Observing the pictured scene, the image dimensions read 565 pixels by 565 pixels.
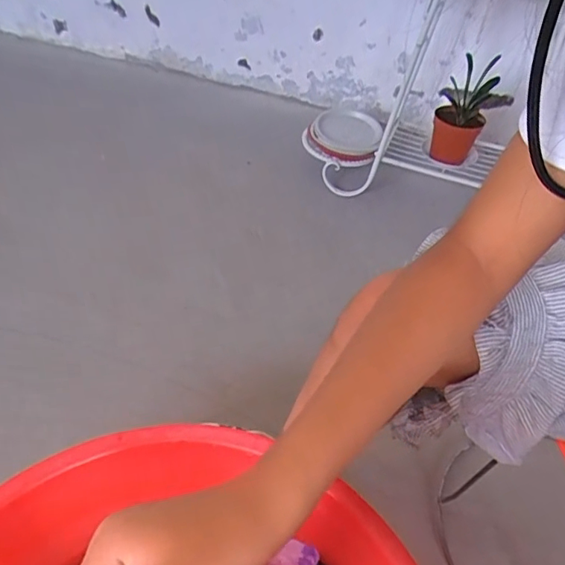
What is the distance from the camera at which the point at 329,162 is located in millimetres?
1190

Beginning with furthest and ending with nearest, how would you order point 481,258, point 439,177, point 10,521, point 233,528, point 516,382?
1. point 439,177
2. point 10,521
3. point 516,382
4. point 481,258
5. point 233,528

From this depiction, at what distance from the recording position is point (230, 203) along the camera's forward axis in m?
1.23

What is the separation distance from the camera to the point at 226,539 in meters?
0.21

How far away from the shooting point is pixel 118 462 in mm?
597

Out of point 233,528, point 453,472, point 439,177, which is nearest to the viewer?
point 233,528

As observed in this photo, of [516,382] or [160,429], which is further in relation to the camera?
[160,429]

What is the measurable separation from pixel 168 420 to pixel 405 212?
71.9 centimetres

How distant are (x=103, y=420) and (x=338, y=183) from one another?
759mm

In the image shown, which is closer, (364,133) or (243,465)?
(243,465)

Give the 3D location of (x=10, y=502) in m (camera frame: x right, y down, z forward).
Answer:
(-0.304, 0.245, 0.549)

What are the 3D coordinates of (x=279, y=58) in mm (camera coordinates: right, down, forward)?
(-10, -651, 1428)

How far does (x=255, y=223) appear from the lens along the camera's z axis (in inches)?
44.75

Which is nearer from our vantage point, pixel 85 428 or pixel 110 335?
pixel 85 428

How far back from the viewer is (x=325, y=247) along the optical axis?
1.12 m

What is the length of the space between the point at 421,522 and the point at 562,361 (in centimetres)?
49.2

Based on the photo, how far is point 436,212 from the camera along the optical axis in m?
1.20

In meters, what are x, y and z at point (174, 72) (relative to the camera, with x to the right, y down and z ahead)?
(-0.367, -0.709, 1.661)

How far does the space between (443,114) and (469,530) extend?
86.6cm

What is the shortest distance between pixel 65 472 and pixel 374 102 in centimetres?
123.4

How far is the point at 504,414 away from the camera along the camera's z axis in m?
0.45

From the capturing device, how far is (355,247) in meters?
1.13

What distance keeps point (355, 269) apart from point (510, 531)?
58.0 centimetres
